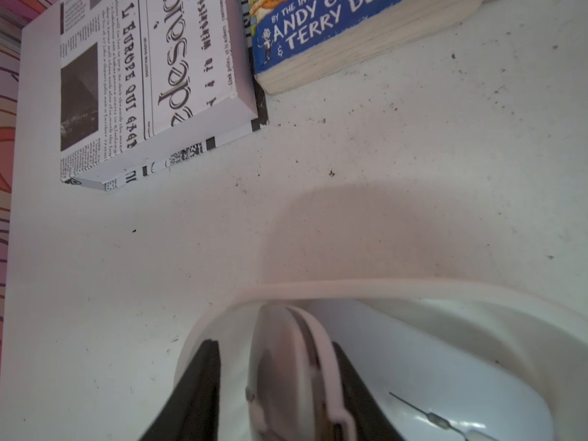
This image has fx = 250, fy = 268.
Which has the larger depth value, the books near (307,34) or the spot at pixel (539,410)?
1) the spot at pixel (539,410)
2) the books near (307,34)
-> 2
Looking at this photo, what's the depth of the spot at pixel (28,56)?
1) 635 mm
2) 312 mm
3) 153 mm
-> 2
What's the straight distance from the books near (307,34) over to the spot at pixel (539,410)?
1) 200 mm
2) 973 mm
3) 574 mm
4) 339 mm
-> 1
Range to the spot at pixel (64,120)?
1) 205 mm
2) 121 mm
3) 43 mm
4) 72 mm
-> 1
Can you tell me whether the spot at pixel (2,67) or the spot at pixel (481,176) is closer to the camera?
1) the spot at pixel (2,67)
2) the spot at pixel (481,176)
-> 2
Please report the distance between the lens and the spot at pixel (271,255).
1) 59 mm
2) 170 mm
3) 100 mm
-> 2
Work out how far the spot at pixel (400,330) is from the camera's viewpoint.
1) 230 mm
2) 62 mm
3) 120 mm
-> 3
